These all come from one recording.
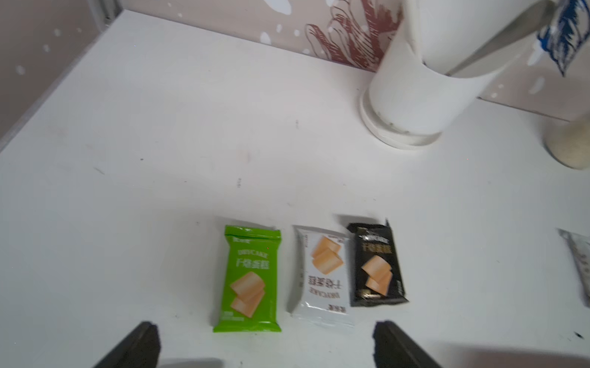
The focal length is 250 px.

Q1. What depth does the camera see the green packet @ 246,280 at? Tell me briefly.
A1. Looks like 205 mm.

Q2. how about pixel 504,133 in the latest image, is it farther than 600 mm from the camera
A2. no

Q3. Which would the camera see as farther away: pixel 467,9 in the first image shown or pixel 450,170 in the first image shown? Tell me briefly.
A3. The more distant is pixel 450,170 in the first image shown.

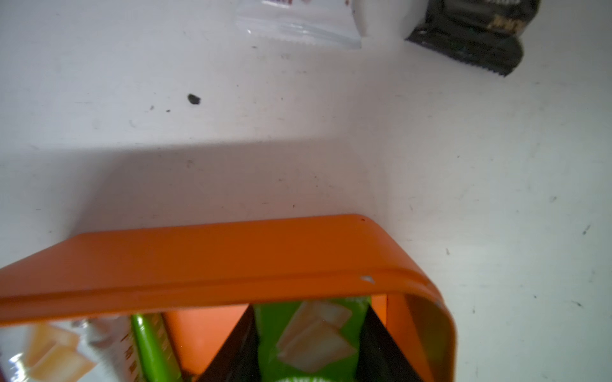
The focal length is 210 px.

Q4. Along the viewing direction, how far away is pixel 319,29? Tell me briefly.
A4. Its depth is about 99 mm.

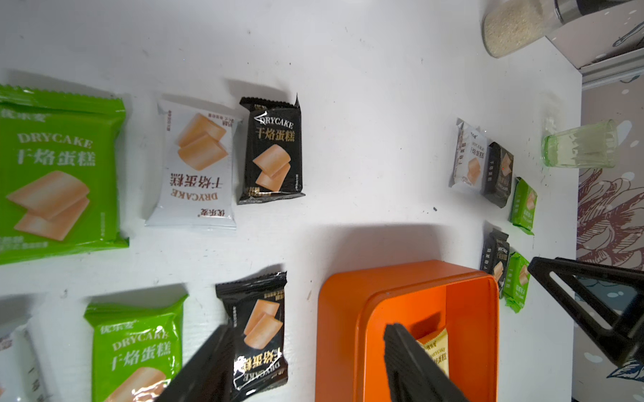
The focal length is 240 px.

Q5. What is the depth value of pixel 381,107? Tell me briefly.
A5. It's about 255 mm away.

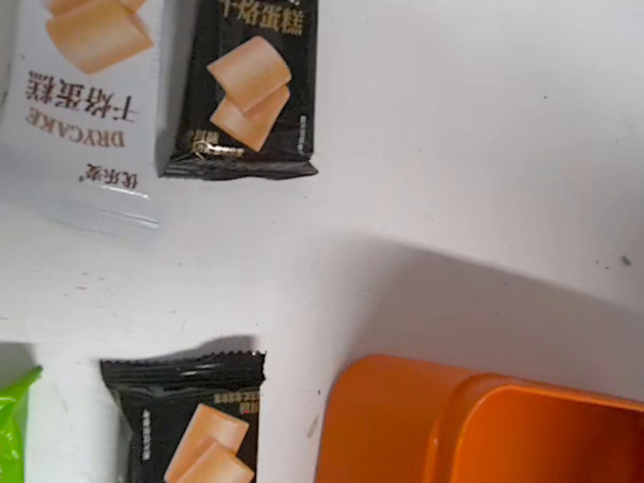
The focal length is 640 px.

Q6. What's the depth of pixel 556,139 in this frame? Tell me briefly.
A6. Maybe 304 mm.

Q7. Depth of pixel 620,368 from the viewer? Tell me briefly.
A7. That's 322 mm.

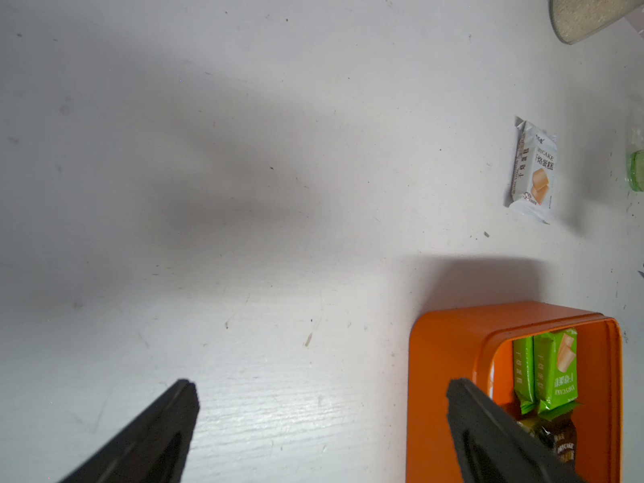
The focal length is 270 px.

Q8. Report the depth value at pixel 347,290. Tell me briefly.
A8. Roughly 183 mm.

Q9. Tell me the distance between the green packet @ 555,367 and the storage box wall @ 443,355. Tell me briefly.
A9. It comes to 136 mm.

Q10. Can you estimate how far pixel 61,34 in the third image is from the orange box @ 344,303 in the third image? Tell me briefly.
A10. About 237 mm apart.

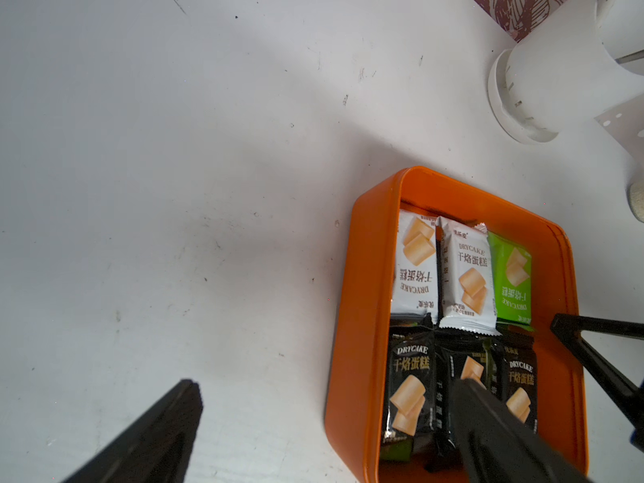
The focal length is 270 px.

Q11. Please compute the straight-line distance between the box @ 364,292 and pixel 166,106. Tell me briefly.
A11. About 181 mm apart.

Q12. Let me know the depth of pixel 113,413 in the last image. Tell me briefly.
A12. 154 mm.

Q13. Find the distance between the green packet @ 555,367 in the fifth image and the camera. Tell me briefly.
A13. The depth is 233 mm.

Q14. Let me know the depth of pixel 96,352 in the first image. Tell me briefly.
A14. Its depth is about 168 mm.

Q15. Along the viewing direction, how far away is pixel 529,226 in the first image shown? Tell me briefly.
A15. Estimated at 339 mm.

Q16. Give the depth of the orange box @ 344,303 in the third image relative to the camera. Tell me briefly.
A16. Around 186 mm.

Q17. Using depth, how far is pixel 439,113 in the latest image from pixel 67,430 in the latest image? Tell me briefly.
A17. Best guess: 366 mm.

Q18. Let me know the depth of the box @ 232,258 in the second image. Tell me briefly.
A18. Looks like 80 mm.

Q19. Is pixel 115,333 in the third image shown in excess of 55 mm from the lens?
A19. yes

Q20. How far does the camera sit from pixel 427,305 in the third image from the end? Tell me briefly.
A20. That's 257 mm.

